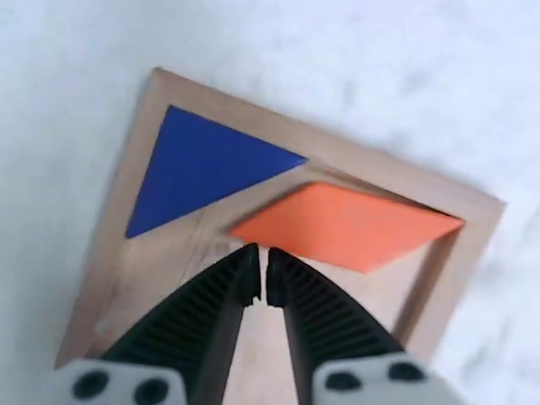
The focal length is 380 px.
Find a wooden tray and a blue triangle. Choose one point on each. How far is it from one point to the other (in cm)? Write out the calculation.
Wooden tray: pixel (472, 232), depth ≈ 14.0 cm
Blue triangle: pixel (198, 164), depth ≈ 14.1 cm
Gap across the image ≈ 10.3 cm
Depth gap = 14.1 − 14.0 = 0.1 cm
Straight-line distance = √(gap across the image² + depth gap²) = √(10.3² + 0.1²) = 10.3 cm
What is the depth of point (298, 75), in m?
0.141
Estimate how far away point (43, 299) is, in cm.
15.6
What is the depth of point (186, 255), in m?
0.149
